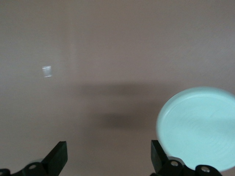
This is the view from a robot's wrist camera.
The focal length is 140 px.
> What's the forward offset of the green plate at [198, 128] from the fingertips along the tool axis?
That'd be 12.4 cm.
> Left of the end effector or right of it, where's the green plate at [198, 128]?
right
